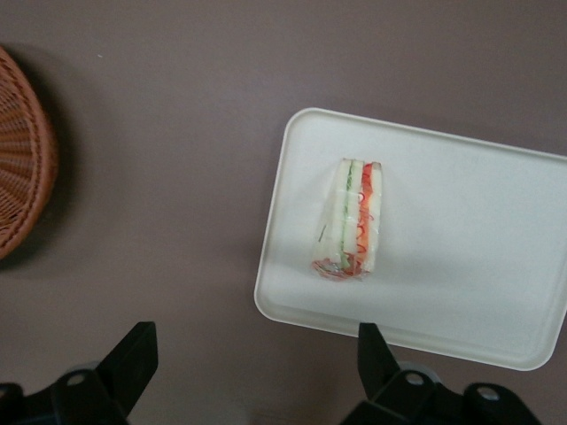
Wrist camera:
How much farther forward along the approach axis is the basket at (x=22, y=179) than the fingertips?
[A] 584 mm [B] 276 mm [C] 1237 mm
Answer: B
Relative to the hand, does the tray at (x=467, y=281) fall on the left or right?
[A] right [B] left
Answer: A
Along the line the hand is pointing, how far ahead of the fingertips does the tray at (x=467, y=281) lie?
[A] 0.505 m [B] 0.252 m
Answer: B
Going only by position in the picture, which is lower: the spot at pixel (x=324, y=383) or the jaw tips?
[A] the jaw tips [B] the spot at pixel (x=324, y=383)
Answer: B
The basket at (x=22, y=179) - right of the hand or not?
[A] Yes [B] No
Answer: B
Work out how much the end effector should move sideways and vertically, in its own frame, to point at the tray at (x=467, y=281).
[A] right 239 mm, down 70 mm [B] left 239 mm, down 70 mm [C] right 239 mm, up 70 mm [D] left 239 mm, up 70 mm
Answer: A
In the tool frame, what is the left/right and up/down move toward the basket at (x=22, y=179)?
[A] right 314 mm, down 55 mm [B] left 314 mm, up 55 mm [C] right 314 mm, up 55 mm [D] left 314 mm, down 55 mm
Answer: B
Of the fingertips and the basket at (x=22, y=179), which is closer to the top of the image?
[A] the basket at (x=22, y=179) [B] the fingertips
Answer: A
